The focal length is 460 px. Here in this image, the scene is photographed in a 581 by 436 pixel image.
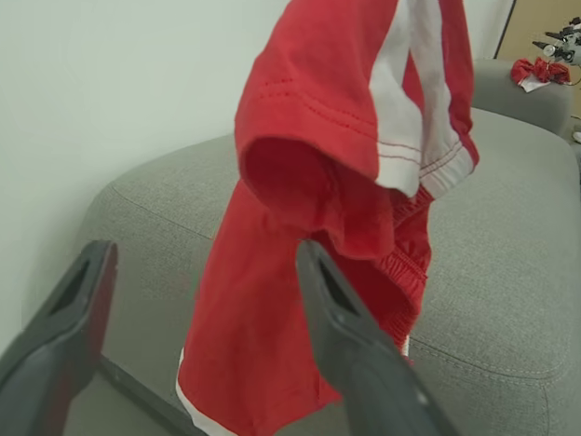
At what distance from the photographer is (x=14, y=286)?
0.520m

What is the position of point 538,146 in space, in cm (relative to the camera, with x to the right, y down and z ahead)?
(46.9, -13.5, 95.7)

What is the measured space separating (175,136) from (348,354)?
2.171ft

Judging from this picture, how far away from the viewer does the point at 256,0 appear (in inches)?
29.86

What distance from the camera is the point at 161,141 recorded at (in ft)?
2.205

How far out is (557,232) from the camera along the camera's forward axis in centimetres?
61.2

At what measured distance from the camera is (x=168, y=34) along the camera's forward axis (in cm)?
60.5

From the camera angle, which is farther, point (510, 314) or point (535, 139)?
point (535, 139)

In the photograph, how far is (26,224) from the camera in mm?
504

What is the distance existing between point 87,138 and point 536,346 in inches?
20.68

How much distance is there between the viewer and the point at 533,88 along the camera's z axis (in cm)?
196.4

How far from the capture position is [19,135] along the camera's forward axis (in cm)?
45.6

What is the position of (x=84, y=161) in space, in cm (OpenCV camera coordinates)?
(-26.8, -7.5, 55.4)

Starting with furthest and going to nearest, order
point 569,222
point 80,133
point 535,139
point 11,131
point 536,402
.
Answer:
1. point 535,139
2. point 569,222
3. point 80,133
4. point 11,131
5. point 536,402

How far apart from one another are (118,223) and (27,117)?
156 mm

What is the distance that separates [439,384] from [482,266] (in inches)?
5.64

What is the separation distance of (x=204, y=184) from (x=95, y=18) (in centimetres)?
23.2

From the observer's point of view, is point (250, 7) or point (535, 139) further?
point (535, 139)

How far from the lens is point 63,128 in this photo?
507mm

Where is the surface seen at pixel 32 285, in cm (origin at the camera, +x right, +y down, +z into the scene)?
(-34.2, 9.0, 54.4)

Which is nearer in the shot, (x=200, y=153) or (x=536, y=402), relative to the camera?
(x=536, y=402)

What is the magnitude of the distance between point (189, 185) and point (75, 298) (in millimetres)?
439

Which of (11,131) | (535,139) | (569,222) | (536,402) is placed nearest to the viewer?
(536,402)
